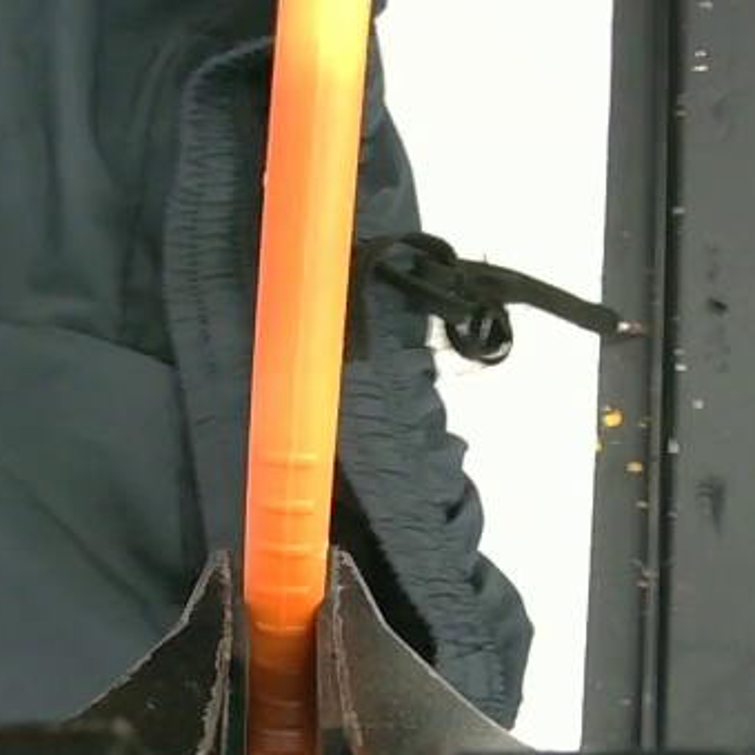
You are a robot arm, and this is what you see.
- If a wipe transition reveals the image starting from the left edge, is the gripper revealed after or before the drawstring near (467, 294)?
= before
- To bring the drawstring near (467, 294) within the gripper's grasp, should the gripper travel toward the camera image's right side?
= yes
